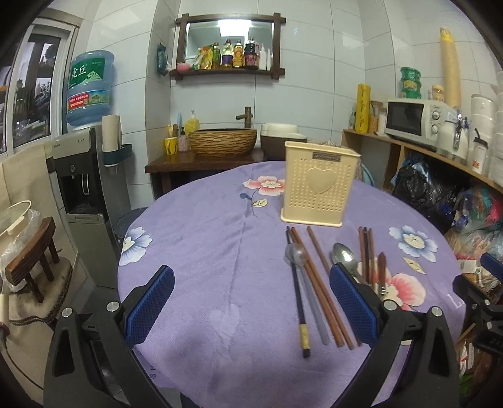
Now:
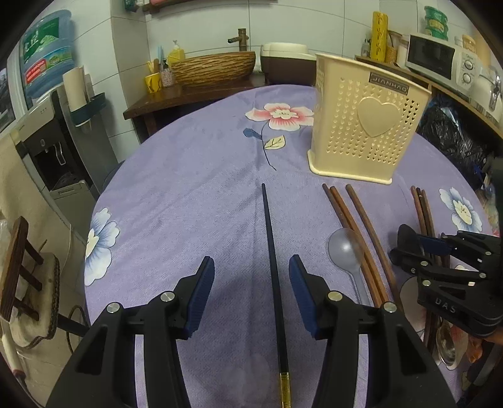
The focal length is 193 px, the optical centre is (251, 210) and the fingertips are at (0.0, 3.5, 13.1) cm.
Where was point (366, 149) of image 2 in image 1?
[316, 202]
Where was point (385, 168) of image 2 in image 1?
[333, 215]
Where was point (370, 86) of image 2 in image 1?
[313, 161]
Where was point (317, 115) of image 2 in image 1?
[285, 183]
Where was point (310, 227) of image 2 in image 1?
[274, 247]
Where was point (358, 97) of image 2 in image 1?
[306, 169]
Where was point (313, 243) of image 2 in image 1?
[275, 254]
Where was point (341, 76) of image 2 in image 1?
[294, 157]
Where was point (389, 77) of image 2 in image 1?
[325, 152]
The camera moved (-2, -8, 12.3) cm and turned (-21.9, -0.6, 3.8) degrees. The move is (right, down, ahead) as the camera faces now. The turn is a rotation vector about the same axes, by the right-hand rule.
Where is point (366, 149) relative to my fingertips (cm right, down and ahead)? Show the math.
Match in image 1: (316, 202)
Lens distortion: too large to triangulate
Depth ~ 20.1 cm
Right of the camera ~ 14.2 cm
Down from the camera ~ -7.6 cm
From the fingertips = (right, down, depth) - fingertips = (14.2, -7.6, 20.1) - (0.0, 3.5, 13.1) = (14.2, -11.1, 7.0) cm
Between the fingers? no
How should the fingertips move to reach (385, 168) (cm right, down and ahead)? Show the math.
Match in image 1: (333, 215)
Lens distortion: too large to triangulate
Depth ~ 21.6 cm
Right of the camera ~ 18.5 cm
Down from the camera ~ -5.9 cm
From the fingertips = (right, down, depth) - fingertips = (18.5, -5.9, 21.6) - (0.0, 3.5, 13.1) = (18.5, -9.4, 8.5) cm
Between the fingers? no
